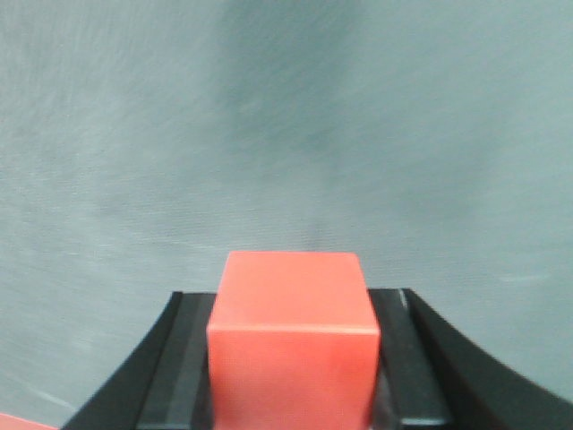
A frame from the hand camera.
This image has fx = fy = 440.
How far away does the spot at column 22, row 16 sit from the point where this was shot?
0.209 m.
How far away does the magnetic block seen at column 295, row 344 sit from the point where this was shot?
0.088 m.
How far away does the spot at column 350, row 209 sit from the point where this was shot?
0.219 m.
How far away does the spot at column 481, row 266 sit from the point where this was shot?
0.221 m.
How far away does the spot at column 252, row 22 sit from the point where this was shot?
0.208 m.
